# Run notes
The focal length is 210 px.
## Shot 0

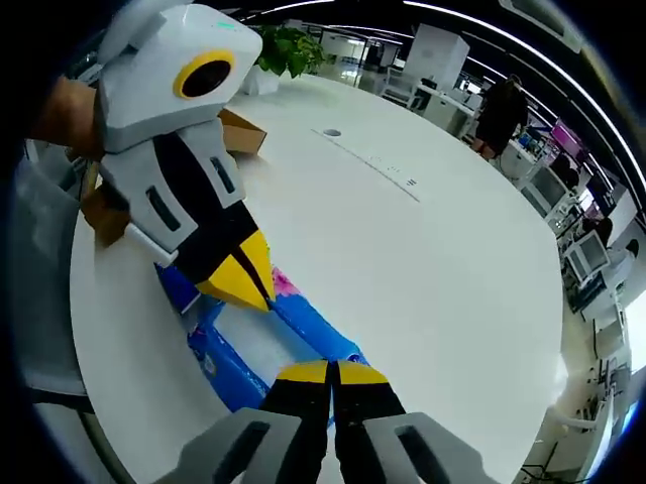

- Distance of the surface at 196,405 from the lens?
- About 12.8 centimeters from the camera.
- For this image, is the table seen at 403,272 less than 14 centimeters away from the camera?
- No.
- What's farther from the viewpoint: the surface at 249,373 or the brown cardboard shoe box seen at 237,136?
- I think the brown cardboard shoe box seen at 237,136.
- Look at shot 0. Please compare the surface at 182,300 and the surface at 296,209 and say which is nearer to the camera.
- That's the surface at 182,300.
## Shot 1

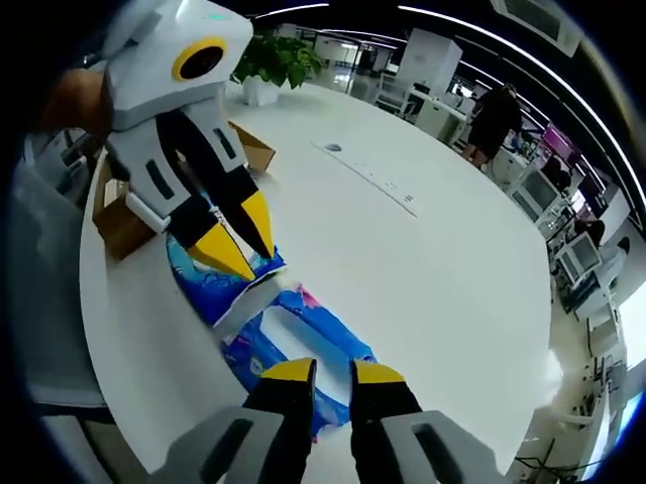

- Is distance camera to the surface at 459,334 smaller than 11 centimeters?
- No.
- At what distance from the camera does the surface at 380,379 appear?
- Close to 8.2 centimeters.
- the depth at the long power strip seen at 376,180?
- Approximately 41.1 centimeters.
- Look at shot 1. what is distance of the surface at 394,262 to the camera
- Maybe 29.7 centimeters.
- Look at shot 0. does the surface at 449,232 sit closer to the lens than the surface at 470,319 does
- No.
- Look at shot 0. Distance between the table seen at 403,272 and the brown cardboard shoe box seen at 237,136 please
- Somewhere around 29.9 centimeters.
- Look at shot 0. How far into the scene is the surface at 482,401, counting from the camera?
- 16.4 centimeters.
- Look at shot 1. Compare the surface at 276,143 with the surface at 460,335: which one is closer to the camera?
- The surface at 460,335 is nearer the lens.
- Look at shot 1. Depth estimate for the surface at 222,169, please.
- 11.5 centimeters from the camera.
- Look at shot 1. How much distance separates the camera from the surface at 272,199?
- Approximately 32.2 centimeters.
